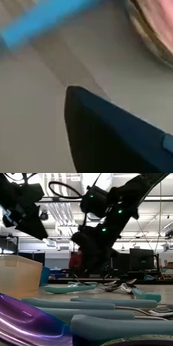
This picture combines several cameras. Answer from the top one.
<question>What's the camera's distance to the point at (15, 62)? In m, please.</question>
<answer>0.16 metres.</answer>
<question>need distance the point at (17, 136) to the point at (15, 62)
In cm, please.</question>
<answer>3 centimetres.</answer>
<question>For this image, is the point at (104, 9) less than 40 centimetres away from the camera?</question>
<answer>Yes.</answer>
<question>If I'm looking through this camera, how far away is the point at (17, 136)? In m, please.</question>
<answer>0.15 metres.</answer>
